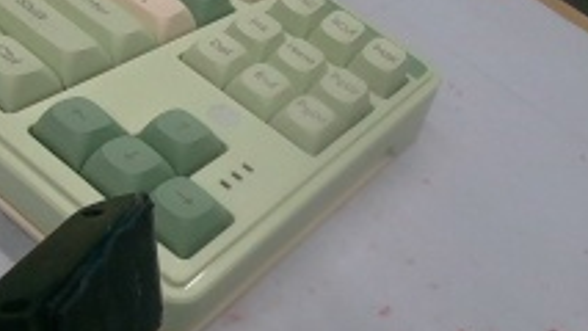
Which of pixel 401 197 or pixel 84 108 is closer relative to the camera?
pixel 84 108

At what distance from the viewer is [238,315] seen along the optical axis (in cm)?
16.9

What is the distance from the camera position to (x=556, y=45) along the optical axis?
0.386 meters

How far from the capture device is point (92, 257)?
7.8cm

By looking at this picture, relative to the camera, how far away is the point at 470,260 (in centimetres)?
21.6

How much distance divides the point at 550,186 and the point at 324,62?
12.9 cm

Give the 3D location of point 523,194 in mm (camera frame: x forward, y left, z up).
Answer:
(258, -101, -13)

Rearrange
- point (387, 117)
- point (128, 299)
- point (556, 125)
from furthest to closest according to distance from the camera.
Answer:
point (556, 125), point (387, 117), point (128, 299)

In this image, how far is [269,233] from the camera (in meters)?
0.165

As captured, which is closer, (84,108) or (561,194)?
(84,108)

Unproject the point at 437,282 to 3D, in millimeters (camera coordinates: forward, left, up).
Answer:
(202, -50, -41)

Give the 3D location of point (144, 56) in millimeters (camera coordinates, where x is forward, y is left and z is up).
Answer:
(199, 47, 35)

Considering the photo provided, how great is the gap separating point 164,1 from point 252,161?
0.230 feet

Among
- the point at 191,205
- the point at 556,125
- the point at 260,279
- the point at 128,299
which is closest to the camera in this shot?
the point at 128,299

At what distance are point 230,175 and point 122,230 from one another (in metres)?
0.088

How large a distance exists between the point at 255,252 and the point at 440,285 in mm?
74

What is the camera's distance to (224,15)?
22.6 cm

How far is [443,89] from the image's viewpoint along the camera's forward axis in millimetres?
297

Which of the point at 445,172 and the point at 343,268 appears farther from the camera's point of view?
the point at 445,172

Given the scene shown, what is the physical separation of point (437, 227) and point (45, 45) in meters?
0.145

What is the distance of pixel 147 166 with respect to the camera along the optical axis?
159 millimetres

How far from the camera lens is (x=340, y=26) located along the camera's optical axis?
22.6cm

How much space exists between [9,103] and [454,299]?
14.9 centimetres
